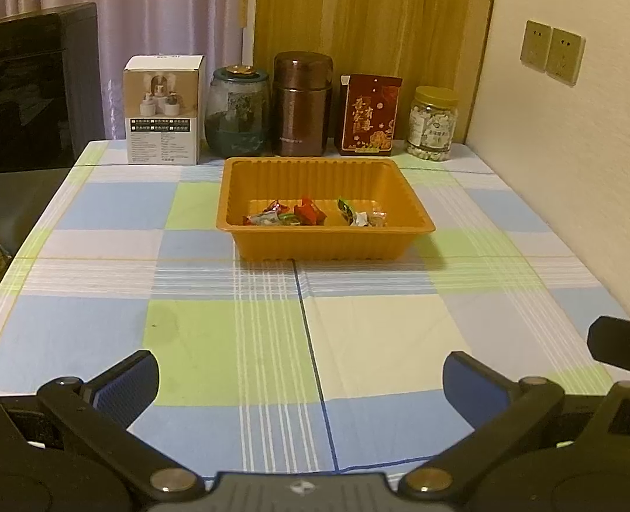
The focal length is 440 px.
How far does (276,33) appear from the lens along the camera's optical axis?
77.0 centimetres

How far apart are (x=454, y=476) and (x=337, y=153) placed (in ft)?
2.742

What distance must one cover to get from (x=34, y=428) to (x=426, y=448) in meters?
0.349

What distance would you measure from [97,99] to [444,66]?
893 millimetres

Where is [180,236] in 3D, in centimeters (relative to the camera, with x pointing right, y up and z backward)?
(-18.5, 2.6, -58.5)

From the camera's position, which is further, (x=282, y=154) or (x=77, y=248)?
(x=282, y=154)

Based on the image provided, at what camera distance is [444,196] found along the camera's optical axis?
75.6 cm

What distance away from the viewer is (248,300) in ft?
1.644

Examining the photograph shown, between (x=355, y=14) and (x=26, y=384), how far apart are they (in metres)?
0.824

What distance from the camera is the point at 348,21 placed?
77.9 cm

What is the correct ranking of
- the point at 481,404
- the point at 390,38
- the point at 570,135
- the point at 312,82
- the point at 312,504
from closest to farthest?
the point at 312,504 < the point at 481,404 < the point at 570,135 < the point at 312,82 < the point at 390,38

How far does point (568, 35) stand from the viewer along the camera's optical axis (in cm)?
59.1

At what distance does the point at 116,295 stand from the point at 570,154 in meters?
0.724

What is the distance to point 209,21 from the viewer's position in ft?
4.644

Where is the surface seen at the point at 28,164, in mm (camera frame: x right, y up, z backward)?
(-693, 220, -882)

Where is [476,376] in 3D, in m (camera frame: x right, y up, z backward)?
(0.045, -0.033, -0.112)

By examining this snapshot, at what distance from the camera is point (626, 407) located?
7.5cm

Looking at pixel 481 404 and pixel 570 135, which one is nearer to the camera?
pixel 481 404

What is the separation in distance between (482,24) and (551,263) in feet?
1.815

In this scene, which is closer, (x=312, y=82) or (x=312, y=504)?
(x=312, y=504)

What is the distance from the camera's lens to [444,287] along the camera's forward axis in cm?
54.9

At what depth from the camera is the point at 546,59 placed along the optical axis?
0.660 metres

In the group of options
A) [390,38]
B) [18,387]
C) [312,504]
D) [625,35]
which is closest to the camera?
[312,504]
